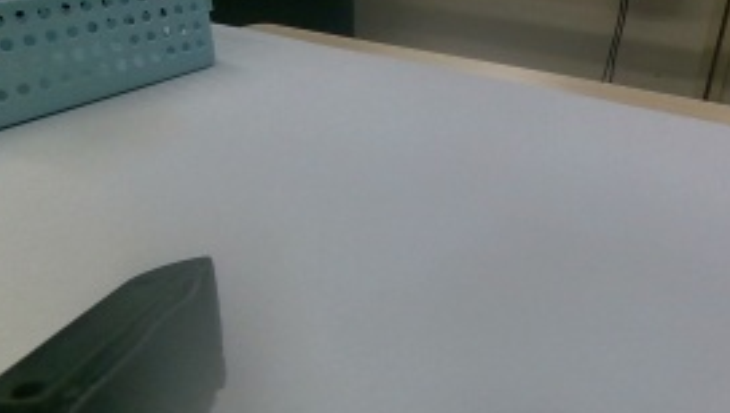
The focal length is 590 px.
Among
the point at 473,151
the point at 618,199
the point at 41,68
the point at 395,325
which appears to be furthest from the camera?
the point at 41,68

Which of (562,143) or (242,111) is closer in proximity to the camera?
(562,143)

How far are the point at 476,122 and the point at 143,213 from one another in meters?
0.227

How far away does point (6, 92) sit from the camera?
1.452 ft

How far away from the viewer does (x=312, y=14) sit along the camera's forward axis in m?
1.468

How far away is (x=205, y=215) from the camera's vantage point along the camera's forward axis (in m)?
0.327

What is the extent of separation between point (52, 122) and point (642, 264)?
0.418 m

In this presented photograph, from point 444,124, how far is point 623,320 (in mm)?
223

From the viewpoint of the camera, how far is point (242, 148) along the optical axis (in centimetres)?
40.2

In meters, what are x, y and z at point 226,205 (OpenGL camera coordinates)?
(-0.075, 0.000, -0.336)

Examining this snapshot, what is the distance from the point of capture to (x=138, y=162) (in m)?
0.392

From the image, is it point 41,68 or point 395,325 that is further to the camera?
point 41,68

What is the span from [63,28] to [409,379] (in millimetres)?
387

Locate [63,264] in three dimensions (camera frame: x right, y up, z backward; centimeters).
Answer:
(-14.1, -2.8, -29.6)

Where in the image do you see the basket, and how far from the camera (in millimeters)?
[49, 25], 450 millimeters

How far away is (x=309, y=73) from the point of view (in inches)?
21.18

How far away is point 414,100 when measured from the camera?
463 millimetres

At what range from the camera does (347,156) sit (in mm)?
382
